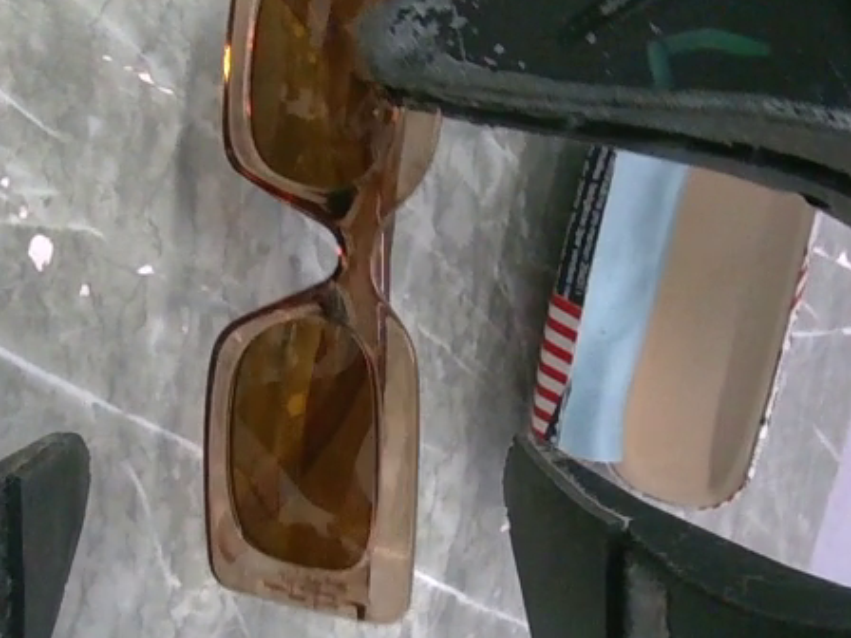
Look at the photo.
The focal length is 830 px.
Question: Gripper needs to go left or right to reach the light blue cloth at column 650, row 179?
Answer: right

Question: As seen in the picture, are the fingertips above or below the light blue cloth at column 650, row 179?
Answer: below

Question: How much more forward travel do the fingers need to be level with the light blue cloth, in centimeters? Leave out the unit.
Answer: 17.8

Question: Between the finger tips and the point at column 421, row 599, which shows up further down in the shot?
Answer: the point at column 421, row 599

